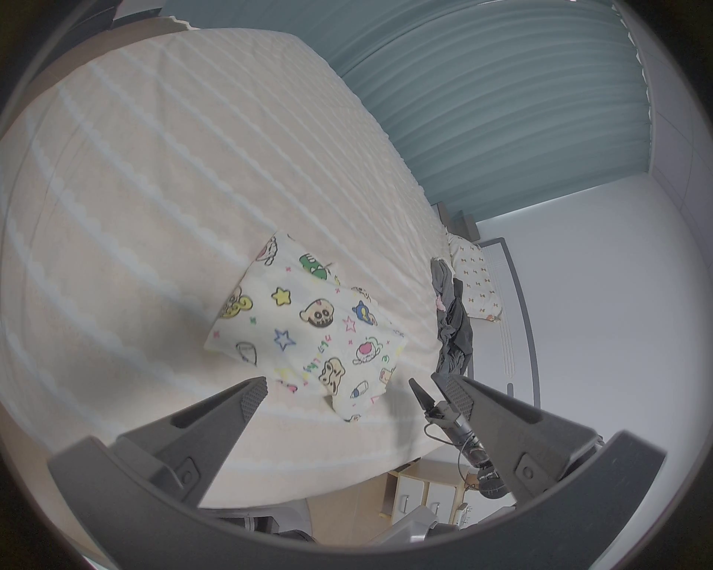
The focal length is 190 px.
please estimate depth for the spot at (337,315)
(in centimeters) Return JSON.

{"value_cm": 26.2}

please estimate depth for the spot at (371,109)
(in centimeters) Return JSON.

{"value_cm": 100.4}

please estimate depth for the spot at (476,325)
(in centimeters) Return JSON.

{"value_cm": 125.0}

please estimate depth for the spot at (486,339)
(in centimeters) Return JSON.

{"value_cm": 115.7}

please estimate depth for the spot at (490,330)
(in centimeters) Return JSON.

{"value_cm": 117.0}

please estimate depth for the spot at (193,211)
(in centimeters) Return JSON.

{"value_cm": 18.2}

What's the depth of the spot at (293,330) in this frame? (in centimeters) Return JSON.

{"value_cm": 21.6}

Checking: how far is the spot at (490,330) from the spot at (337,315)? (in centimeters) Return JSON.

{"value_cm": 136.1}

